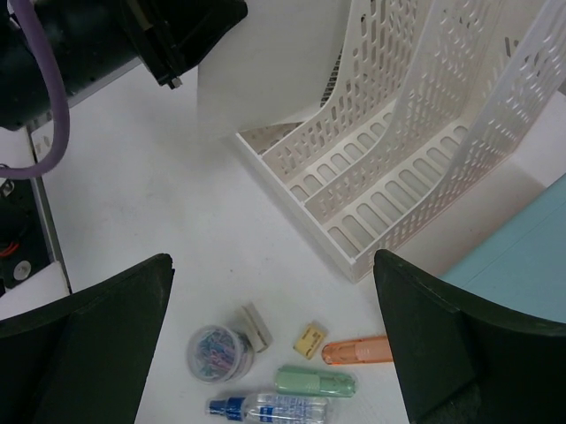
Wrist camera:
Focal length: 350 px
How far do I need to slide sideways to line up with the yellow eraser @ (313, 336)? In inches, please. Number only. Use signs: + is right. 1.5
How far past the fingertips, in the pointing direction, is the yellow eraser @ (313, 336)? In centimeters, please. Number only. 6.3
